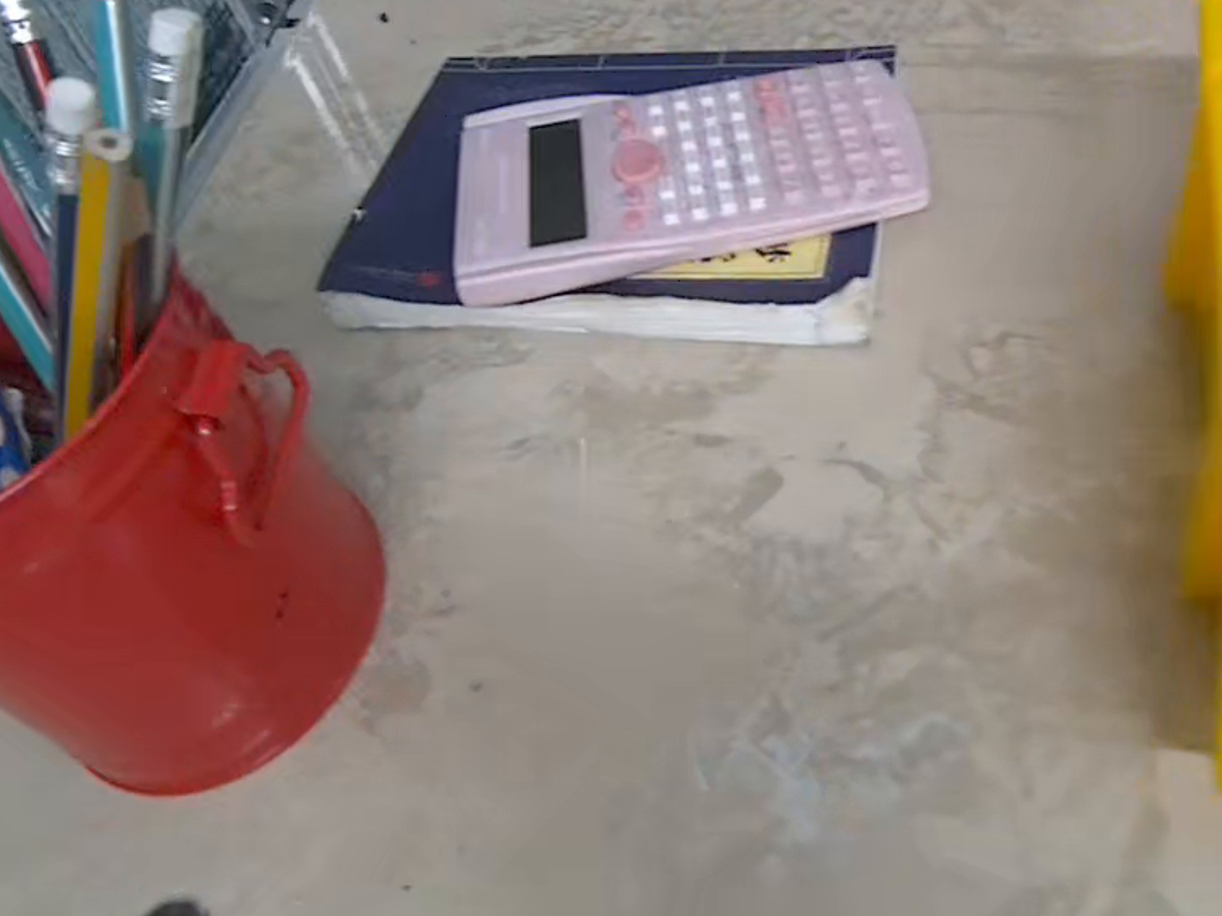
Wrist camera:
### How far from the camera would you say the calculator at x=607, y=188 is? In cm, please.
roughly 35.5 cm

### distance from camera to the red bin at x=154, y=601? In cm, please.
roughly 23.1 cm

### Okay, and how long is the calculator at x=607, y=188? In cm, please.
roughly 15.2 cm

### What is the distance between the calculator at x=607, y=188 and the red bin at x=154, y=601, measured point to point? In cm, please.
roughly 17.6 cm

